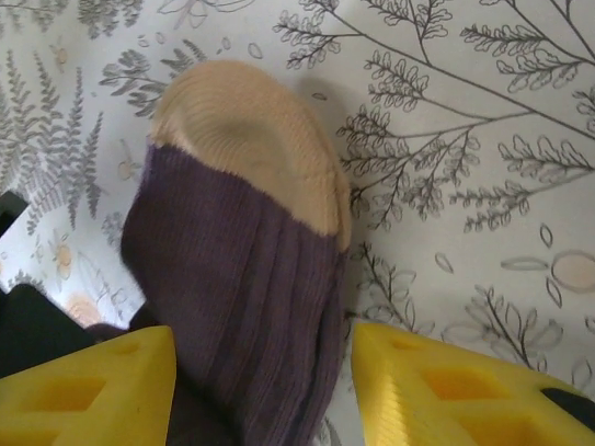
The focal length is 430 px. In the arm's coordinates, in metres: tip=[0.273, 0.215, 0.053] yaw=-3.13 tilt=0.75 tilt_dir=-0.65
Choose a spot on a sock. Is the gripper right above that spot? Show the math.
Sock: pixel (237, 237)
Going straight down, the gripper lands at: (322, 313)
Gap right in the image ≈ -0.027 m
Gap up in the image ≈ 0.019 m
Image right, in the arm's axes = (cos(yaw), sin(yaw)) = (cos(-3.13), sin(-3.13)) = (-1.000, -0.012)
Image up, in the arm's axes = (-sin(yaw), cos(yaw)) = (0.012, -1.000)
Move = gap right * image right + gap up * image up = -0.027 * (-1.000, -0.012) + 0.019 * (0.012, -1.000) = (0.027, -0.019) m
New position = tip + move = (0.273, 0.215) + (0.027, -0.019) = (0.300, 0.196) m
Distance to move = sqrt(0.027^2 + (-0.019)^2) = 0.033 m
Lined up (within 0.02 m)? 0.033 >= 0.02, so no
